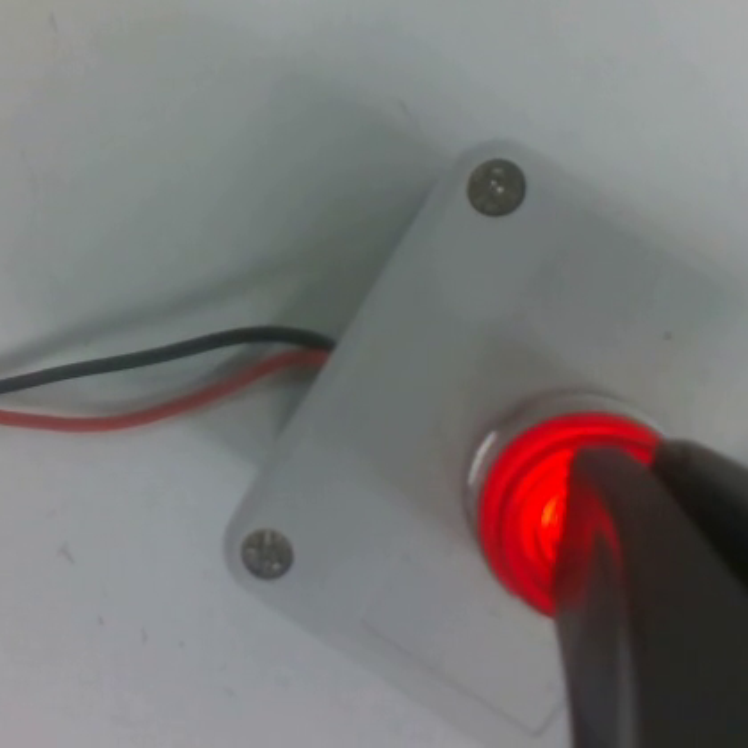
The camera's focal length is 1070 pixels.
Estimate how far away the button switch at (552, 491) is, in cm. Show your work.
Actual size ~ 2.4 cm
Edges: (497, 578), (603, 413)
Size in pixels = sqrt((603 - 497)**2 + (578 - 413)**2) = 196 px
Distance = focal length * actual size / size in pixels = 1070 * 2.4 / 196 = 13.1 cm
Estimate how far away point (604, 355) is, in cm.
14.3
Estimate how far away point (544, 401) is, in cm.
14.3
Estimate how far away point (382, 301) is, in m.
0.149
